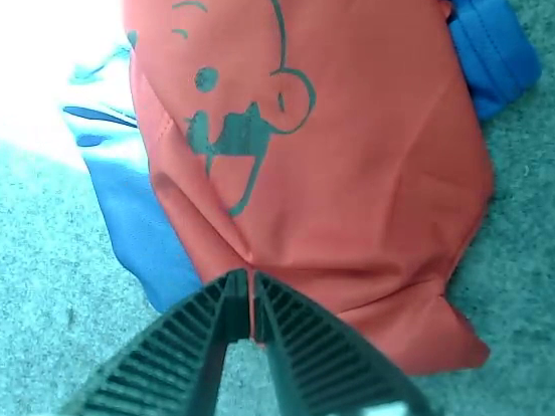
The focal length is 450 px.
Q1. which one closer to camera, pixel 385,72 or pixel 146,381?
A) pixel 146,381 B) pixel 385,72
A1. A

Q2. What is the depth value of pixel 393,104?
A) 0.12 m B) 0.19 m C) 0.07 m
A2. B

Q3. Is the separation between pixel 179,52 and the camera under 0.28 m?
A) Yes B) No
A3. A

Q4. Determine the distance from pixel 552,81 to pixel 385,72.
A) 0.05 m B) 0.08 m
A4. B

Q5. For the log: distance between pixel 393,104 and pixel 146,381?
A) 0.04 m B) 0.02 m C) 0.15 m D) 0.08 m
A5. C

